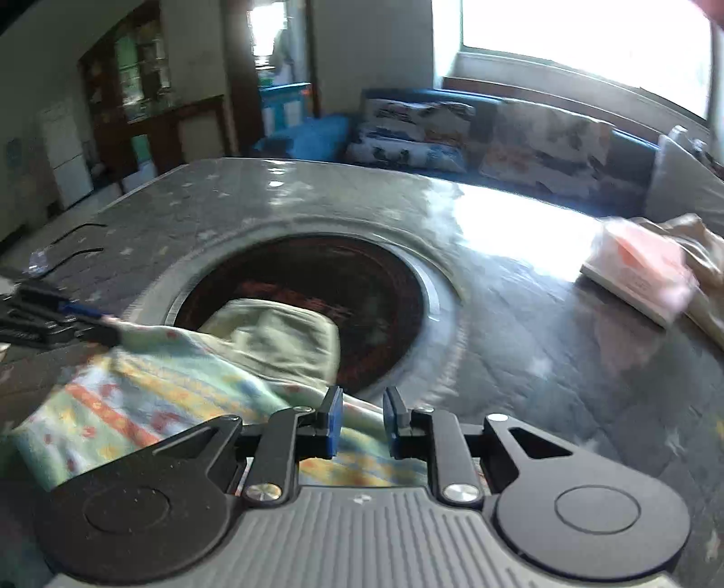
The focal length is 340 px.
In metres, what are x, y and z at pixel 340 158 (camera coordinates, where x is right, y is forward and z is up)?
(-0.118, 1.658, 0.826)

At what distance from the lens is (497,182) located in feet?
4.775

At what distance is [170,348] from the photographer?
0.718 feet

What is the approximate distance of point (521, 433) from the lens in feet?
0.263

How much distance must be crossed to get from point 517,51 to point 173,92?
2925mm

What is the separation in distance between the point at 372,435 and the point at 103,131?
17.015ft

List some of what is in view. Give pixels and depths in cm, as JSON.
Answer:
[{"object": "pink packet", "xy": [638, 276], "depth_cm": 24.2}]

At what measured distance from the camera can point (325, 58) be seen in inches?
67.53

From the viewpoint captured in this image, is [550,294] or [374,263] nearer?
[550,294]

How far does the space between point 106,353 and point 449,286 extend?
30.4 centimetres

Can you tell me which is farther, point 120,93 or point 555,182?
point 120,93

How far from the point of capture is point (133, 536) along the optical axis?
36mm

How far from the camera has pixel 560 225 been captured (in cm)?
38.3

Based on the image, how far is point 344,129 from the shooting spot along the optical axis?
1637 mm

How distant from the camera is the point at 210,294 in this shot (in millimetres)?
303

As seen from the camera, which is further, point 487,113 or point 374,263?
point 487,113

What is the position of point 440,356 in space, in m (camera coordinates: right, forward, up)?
(0.055, 0.234, -0.031)

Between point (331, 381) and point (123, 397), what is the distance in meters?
0.148
